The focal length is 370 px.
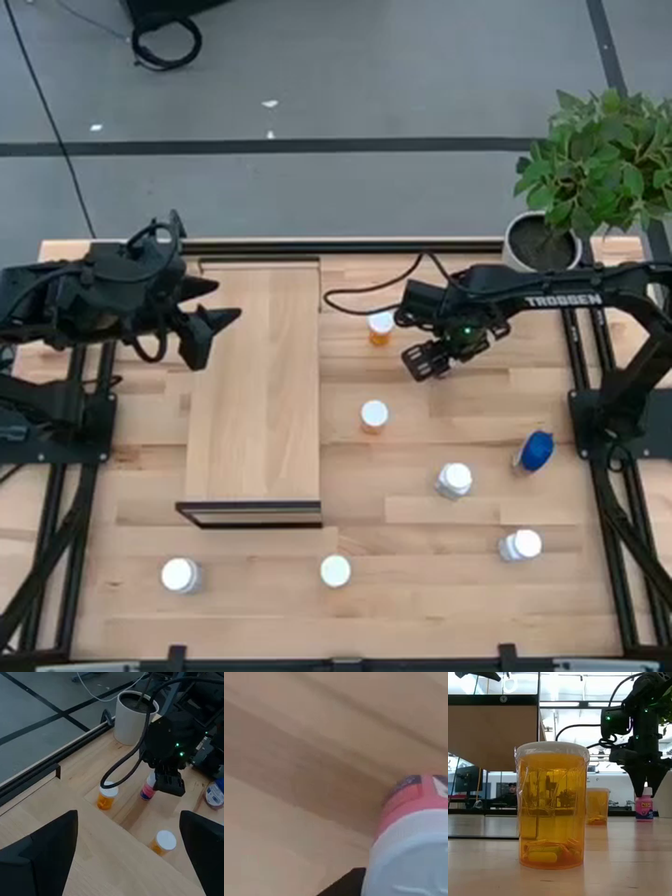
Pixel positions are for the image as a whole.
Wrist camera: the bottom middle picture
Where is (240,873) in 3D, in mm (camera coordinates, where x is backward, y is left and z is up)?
(-181, 44, -42)

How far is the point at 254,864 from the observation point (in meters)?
0.179

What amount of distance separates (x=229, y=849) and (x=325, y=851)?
0.145 feet

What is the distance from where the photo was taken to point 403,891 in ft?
0.274

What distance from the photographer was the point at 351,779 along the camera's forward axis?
16.4 cm

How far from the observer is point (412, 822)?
0.299 feet

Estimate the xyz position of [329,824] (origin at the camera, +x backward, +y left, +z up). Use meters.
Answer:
(-0.170, 0.002, -0.018)

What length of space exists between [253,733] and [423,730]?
7.2 cm

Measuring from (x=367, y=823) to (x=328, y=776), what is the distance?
0.088 feet

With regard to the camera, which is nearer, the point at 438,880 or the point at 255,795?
the point at 438,880

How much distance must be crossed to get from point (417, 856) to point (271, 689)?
106 millimetres

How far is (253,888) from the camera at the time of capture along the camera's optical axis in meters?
0.182

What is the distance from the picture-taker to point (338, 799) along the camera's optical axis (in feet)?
0.547

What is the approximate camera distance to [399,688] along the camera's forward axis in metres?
0.154

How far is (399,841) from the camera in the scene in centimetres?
8.5

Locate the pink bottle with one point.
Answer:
(438,873)

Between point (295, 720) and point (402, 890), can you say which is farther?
point (295, 720)
